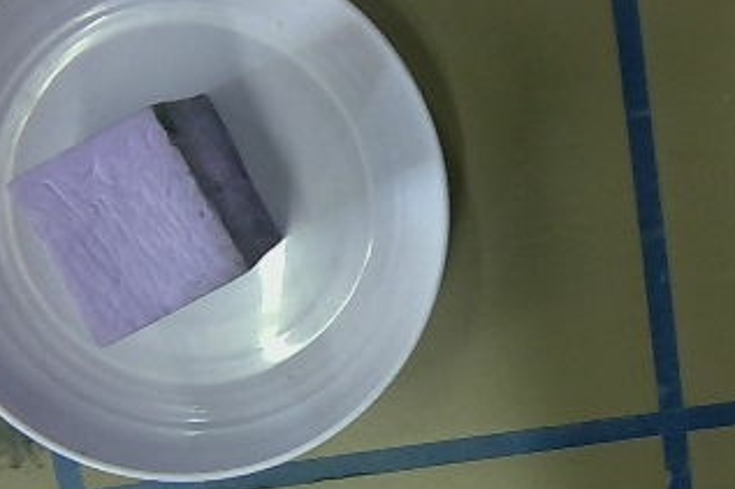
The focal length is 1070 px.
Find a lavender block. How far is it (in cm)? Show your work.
Position in the image: (151, 219)
Edge pixels: (56, 264), (243, 166)
Span in the image = √((243 − 56)² + (264 − 166)²) = 211 px
True span ≈ 7.4 cm
Depth = focal length × true span ÷ span in the image = 1070 × 7.4 ÷ 211 = 37.5 cm
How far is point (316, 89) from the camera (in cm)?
40.2
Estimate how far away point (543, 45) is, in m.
0.40
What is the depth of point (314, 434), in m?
0.40
